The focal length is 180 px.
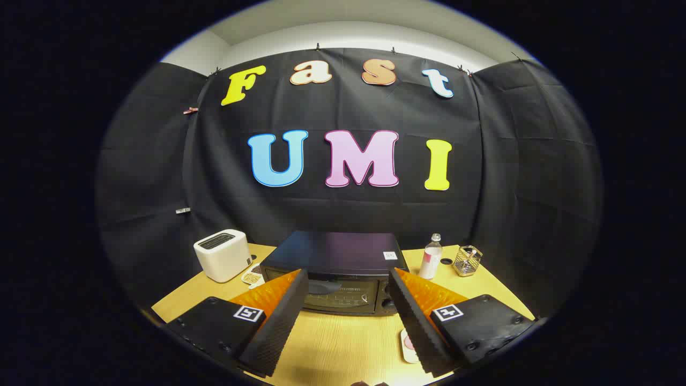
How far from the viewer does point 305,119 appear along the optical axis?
784 millimetres

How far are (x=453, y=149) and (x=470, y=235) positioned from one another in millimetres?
641

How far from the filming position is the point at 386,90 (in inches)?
30.69

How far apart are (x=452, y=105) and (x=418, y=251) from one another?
1.026 metres

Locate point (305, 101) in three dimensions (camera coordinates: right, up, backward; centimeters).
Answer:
(-22.2, 59.3, -76.6)

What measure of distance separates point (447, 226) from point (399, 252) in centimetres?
69.0

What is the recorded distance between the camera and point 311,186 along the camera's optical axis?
0.846 metres

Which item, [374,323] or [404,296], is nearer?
[404,296]

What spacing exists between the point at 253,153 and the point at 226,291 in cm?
75.6

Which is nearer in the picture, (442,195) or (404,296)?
(404,296)

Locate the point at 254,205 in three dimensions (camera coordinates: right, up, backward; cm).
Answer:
(-48.7, -3.0, -83.3)

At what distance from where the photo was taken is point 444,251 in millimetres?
730

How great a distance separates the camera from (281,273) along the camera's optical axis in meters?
0.335

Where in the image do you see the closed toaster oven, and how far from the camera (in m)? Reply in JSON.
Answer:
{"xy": [335, 273], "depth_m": 0.322}

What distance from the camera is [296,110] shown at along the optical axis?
77.2cm

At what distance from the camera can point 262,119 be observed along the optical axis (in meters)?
0.771

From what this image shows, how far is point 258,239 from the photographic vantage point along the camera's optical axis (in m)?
0.861

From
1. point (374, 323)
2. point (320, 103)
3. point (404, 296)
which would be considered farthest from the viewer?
point (320, 103)

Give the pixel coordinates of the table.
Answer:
(343, 343)
